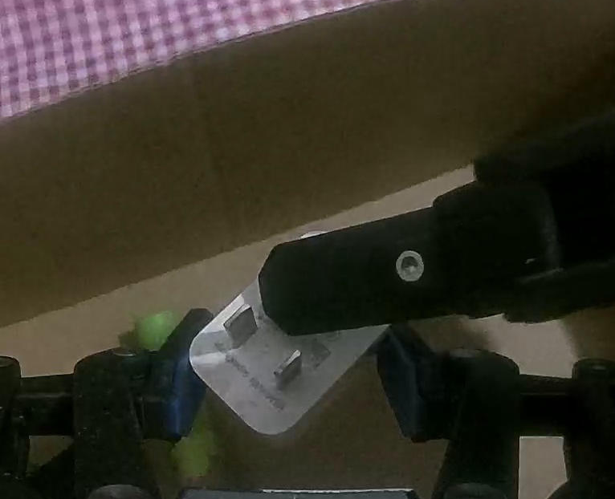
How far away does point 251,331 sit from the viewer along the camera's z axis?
0.127 meters

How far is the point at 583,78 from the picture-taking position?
20.2 centimetres

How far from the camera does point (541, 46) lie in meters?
0.169

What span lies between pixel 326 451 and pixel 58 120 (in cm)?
14.1

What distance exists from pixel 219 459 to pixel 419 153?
0.417 ft

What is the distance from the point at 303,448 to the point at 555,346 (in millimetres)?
102

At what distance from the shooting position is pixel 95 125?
127 mm

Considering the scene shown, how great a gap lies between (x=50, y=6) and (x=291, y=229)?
0.508ft

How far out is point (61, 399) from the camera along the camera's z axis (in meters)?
0.093

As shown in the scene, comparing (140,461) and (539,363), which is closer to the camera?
(140,461)

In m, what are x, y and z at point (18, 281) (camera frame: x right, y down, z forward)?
(-0.093, 0.012, 0.179)

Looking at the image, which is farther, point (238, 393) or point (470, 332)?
point (470, 332)

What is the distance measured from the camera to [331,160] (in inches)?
7.46

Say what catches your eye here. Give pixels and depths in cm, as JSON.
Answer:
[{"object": "box", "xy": [216, 170], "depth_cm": 16.7}, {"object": "charger", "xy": [272, 371], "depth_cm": 12.7}]

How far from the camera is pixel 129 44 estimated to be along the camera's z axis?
25.4 cm

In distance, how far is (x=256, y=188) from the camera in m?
0.188

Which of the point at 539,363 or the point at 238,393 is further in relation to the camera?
the point at 539,363

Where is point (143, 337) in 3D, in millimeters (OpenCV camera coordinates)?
(-56, 31, 202)
